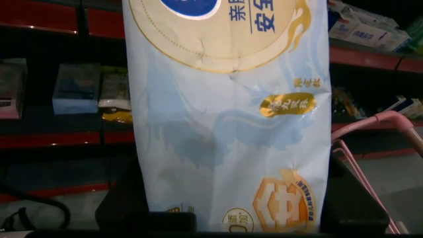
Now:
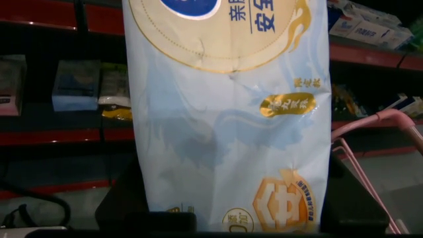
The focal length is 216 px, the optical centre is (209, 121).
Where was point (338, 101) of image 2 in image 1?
[337, 103]
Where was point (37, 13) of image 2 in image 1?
[38, 17]
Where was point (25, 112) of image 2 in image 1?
[25, 115]
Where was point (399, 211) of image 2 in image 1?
[399, 213]
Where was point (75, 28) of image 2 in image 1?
[75, 31]
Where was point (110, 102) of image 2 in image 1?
[110, 105]
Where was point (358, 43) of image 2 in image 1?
[356, 46]
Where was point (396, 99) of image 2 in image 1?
[395, 101]
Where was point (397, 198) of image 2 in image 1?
[397, 200]
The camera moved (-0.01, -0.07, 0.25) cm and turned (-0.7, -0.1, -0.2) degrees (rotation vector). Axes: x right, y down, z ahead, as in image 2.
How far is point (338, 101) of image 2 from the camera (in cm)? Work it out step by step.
Match in image 1: (337, 103)
Lens distortion: small
Without the rotation = (337, 103) rotated by (0.7, 0.1, 0.2) degrees = (338, 101)
Shift in x = 338 − 338 = 0 px, too small to triangulate
Depth by eye ≈ 108.5 cm
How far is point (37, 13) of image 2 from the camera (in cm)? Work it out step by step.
Match in image 1: (38, 17)
Lens distortion: small
Without the rotation = (38, 17) rotated by (0.7, 0.1, 0.2) degrees = (38, 13)
Shift in x = 38 − 37 = 1 px, too small to triangulate
Depth by eye ≈ 31.7 cm
